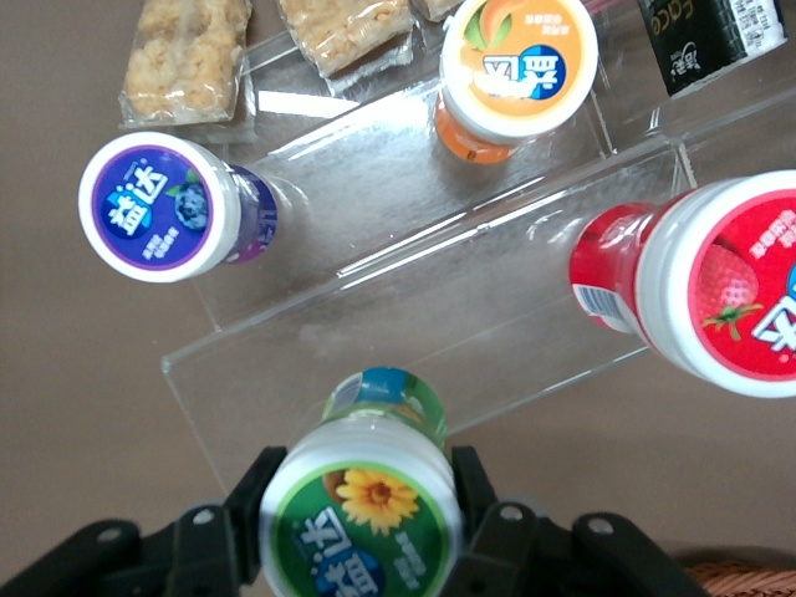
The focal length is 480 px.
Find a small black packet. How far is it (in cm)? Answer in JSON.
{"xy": [700, 37], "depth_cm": 20.2}
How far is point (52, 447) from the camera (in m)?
0.37
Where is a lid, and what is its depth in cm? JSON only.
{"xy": [158, 204], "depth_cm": 17.4}
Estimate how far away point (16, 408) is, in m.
0.37
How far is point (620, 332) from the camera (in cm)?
20.0
